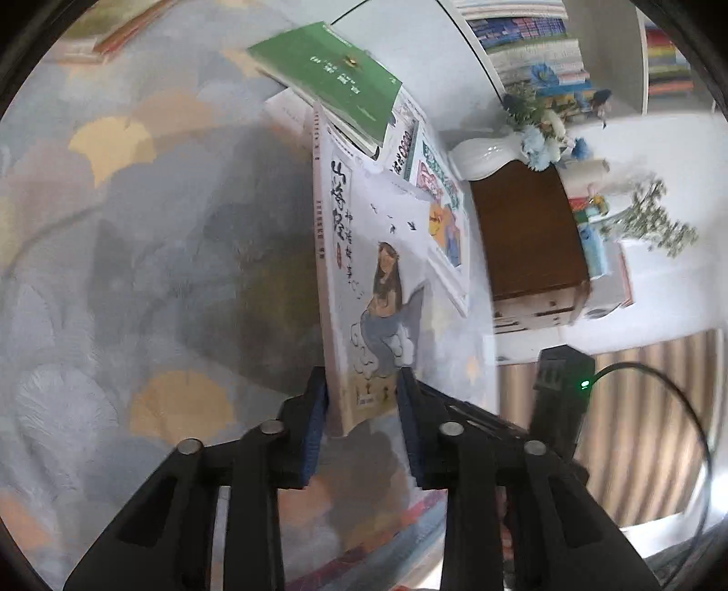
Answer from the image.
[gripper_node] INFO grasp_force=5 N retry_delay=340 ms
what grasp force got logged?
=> 5 N
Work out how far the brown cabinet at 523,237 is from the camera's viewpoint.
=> It's roughly 52.5 cm from the lens.
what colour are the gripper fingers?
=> They're black.
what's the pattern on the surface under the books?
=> Overlapping scallop or fan shapes
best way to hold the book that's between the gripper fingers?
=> Grip it firmly near the spine so the pages don't fan open or slip.
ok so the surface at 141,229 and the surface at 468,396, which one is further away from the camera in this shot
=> I think the surface at 468,396.
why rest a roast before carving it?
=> Resting lets the juices settle back into the meat so less runs out when you cut it.
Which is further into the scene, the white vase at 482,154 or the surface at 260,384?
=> The white vase at 482,154.
